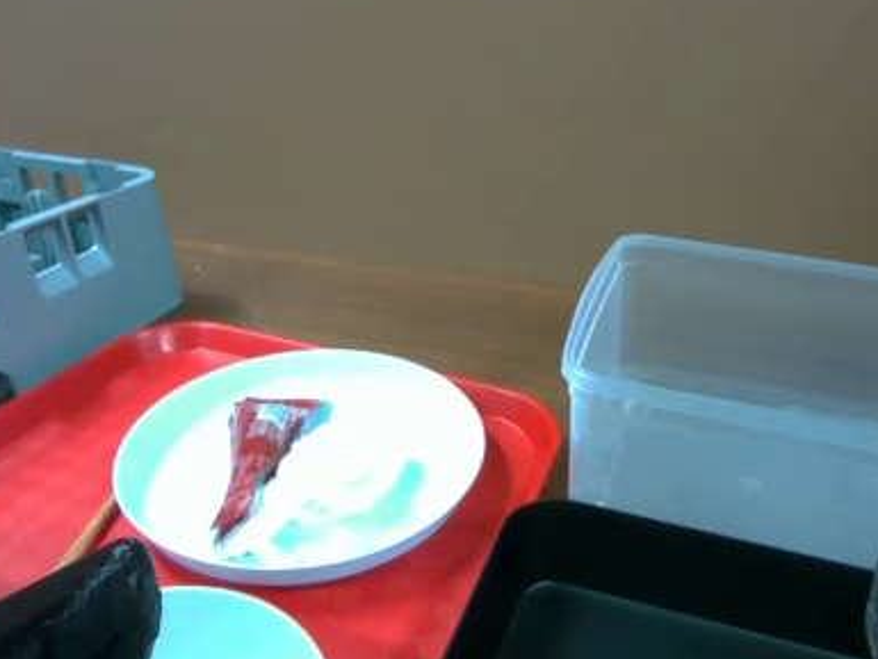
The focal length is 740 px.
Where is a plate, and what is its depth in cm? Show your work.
Location: (379, 468)
Opposite edges: (114, 488), (484, 447)
Span in pixels = √((484 - 114)² + (488 - 447)²) = 372 px
True span ≈ 17.9 cm
Distance from the camera = focal length · true span / span in pixels = 740 · 17.9 / 372 = 35.6 cm
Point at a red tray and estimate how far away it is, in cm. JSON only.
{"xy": [21, 466], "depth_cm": 38.3}
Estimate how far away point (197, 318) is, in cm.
54.8
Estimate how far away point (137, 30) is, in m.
0.621
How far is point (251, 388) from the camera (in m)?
0.440
